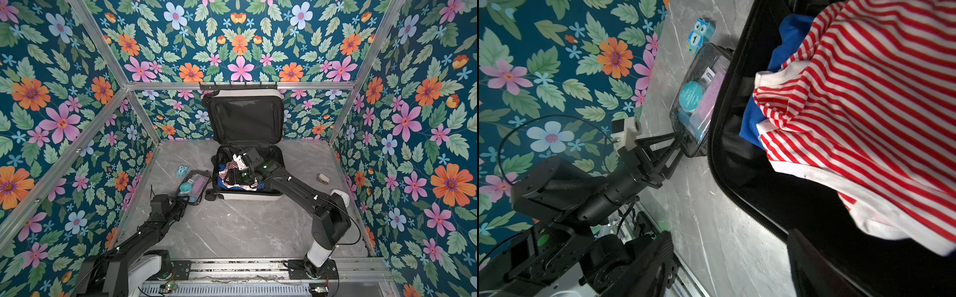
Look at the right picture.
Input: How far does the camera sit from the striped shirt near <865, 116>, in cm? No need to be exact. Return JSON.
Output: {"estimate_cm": 15}
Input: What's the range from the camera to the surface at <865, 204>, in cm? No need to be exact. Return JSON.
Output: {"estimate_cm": 14}
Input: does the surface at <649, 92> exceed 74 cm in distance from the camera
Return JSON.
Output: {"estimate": false}
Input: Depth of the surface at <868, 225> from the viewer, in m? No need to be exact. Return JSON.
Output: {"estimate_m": 0.14}
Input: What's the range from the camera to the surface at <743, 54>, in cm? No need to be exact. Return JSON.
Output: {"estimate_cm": 19}
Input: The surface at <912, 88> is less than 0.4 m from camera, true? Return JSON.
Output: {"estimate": true}
